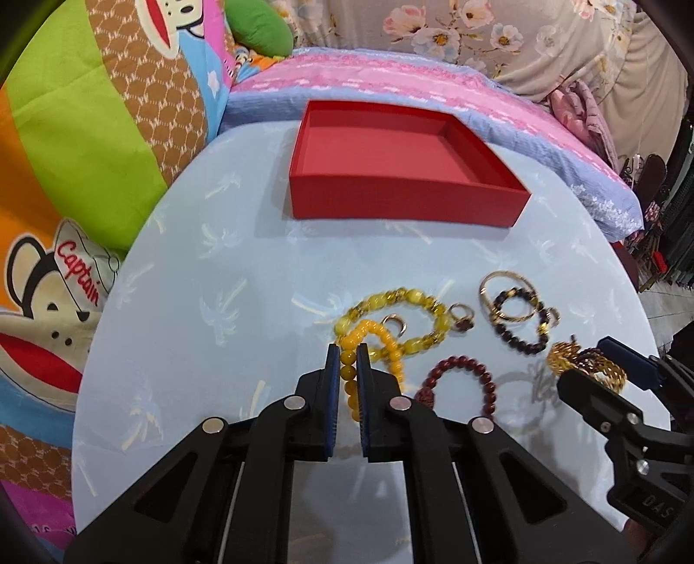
**Let me know the depth of the surface at column 290, row 434. Roughly is fine.**
67mm.

**I want to know how far the surface at column 487, row 148 is from the surface at column 440, row 335. Roughly is fine.**
264mm.

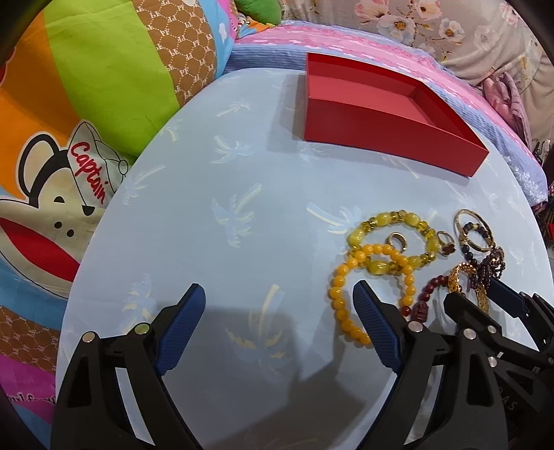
**Let me know the depth of the surface at column 223, row 198. Roughly is fine.**
161mm.

**I want to know how far the surface at column 361, row 51 is from the surface at column 411, row 314. Roughly is fine.**
653mm.

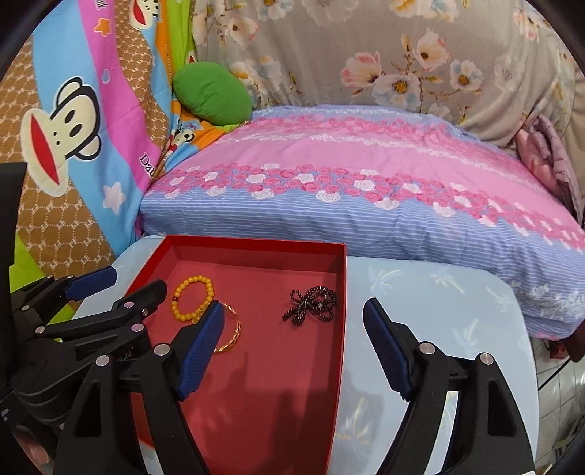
**Let me know the depth of the surface at column 352, row 385. Roughly is fine.**
171mm.

**I want to know how far the surface at column 258, row 209 is from the surface at column 394, row 254. Roughly is fine.**
211mm.

